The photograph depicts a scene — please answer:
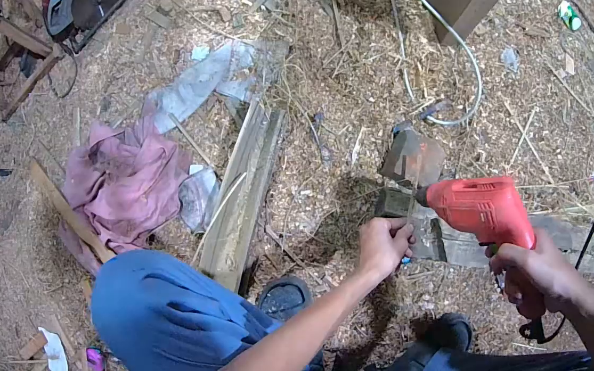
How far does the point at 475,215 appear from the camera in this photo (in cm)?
33.0

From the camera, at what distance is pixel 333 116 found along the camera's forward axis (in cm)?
58.4

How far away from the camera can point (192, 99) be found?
23.37 inches

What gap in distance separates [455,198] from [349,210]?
0.794 feet

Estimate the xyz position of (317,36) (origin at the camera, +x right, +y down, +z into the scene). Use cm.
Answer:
(3.4, -28.6, 58.4)

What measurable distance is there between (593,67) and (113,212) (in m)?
1.219

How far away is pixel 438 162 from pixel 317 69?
0.928ft

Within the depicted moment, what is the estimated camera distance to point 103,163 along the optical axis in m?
0.573

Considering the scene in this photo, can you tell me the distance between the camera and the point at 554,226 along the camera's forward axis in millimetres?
500

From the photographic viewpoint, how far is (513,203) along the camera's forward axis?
0.298 meters

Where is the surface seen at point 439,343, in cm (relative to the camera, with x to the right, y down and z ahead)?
(27.9, 32.8, 56.5)

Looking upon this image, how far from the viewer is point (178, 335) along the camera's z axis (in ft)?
0.893

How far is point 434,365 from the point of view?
0.493 meters

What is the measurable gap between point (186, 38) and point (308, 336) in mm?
613

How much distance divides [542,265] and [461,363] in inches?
12.43

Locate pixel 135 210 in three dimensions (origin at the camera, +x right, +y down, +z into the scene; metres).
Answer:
(-0.306, 0.050, 0.565)

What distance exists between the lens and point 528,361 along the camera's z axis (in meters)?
0.368
